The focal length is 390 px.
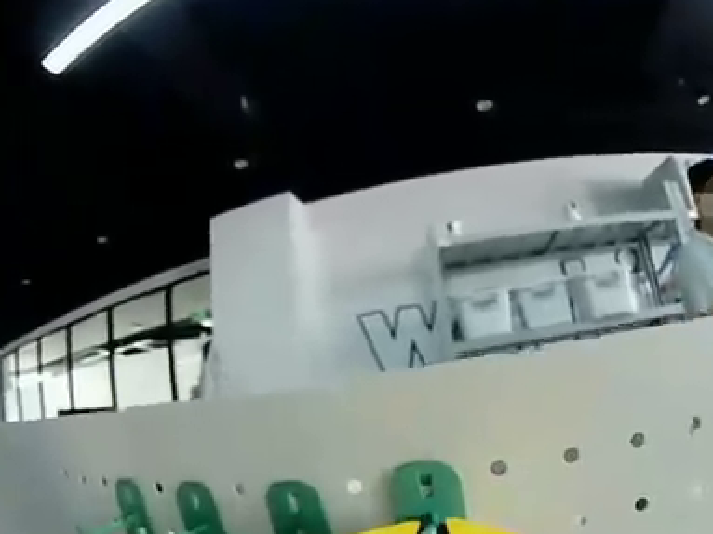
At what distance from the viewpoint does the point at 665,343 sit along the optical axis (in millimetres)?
107

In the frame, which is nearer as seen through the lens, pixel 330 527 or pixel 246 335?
pixel 330 527

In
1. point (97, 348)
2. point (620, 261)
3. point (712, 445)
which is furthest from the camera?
point (97, 348)

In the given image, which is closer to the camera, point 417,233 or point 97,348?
point 417,233

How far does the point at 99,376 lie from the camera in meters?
4.032

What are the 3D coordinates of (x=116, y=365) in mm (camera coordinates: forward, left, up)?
(3985, 2921, -993)

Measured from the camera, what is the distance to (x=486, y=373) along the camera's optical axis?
0.124 metres

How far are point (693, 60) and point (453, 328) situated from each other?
91.02 inches

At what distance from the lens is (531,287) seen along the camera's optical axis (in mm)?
1896

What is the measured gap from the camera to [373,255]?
2.838 m

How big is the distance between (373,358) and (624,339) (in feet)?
8.530

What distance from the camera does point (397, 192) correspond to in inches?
114.75

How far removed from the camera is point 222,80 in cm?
186.8

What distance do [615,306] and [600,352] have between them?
1.969 metres

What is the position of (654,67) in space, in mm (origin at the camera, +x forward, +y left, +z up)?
(1688, -1689, 1352)

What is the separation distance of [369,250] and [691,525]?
9.125 ft

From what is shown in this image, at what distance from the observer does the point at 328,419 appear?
0.445 feet

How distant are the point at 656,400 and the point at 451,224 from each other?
2.078 meters

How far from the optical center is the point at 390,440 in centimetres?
12.7

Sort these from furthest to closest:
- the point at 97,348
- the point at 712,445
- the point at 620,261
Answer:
1. the point at 97,348
2. the point at 620,261
3. the point at 712,445

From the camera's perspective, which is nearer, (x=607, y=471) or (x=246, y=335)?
(x=607, y=471)

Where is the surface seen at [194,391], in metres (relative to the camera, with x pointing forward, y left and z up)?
(2.562, 1.189, -0.825)

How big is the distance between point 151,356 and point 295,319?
7.500ft
